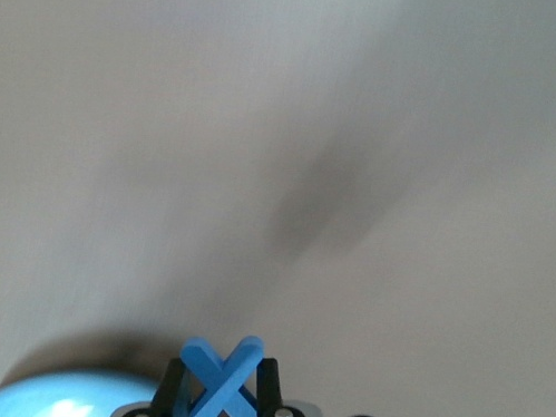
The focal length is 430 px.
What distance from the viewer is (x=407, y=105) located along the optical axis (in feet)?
0.69

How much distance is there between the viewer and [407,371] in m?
0.24

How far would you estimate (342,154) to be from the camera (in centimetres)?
21.5

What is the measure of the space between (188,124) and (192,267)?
0.247ft

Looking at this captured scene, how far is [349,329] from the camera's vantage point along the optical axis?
23.9cm

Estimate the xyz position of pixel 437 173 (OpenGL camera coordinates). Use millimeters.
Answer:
(78, 17, -217)

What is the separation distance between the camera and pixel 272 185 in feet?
0.72

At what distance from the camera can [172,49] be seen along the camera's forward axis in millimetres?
203

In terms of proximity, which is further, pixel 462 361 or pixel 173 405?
pixel 462 361

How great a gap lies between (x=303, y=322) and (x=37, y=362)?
161mm

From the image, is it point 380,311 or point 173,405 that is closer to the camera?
point 173,405

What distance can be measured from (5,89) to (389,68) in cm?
18.8

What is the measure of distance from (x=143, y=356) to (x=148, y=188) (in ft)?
0.33

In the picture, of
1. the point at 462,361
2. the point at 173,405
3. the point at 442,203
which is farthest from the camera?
the point at 462,361

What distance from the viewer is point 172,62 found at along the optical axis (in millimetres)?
204

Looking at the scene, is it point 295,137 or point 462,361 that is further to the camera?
point 462,361

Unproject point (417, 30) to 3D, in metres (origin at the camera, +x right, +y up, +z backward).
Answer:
(0.063, 0.081, -0.201)

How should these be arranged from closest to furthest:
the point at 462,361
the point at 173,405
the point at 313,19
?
1. the point at 173,405
2. the point at 313,19
3. the point at 462,361

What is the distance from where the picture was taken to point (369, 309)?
236mm

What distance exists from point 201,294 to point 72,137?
0.11 meters

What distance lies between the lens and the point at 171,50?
203mm

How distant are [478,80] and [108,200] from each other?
190mm

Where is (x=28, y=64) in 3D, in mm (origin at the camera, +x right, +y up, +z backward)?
(-122, 71, -204)
